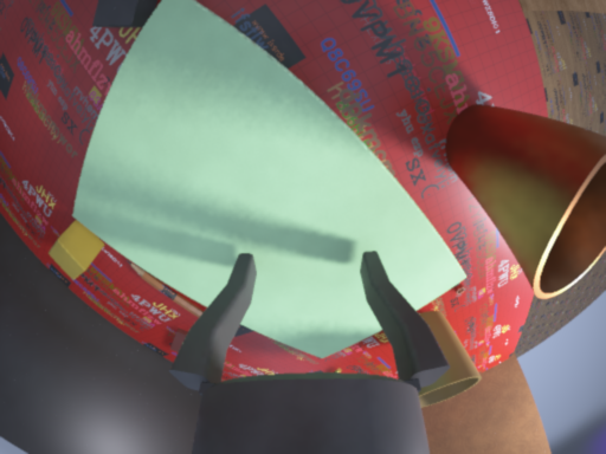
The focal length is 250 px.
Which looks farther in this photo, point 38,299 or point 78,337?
point 78,337

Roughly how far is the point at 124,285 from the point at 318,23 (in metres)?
0.277

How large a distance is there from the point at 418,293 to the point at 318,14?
195mm

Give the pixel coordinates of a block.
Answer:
(76, 248)

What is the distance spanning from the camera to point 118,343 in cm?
40.6

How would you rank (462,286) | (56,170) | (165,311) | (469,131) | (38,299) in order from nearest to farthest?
(469,131)
(56,170)
(462,286)
(165,311)
(38,299)

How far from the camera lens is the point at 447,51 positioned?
10.1cm

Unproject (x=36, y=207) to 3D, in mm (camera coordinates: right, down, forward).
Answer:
(-272, -20, 151)

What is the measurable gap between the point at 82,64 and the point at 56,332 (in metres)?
0.493

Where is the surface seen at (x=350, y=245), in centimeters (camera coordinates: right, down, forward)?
(2.8, 1.1, 14.5)

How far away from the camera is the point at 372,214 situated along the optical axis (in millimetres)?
132

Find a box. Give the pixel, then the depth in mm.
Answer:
(250,183), 121 mm

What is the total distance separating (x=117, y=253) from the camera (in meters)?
0.184

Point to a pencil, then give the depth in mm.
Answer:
(167, 291), 203 mm

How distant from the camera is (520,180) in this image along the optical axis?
0.226 ft

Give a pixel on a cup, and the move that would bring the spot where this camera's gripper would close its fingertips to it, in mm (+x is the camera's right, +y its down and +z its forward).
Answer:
[535,188], offset (79, -35, -85)

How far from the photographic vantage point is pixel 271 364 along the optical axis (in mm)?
302

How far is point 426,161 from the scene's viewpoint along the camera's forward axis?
0.142 meters

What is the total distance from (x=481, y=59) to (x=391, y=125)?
7.7 cm

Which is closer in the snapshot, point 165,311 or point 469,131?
point 469,131

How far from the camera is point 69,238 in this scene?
0.142 meters
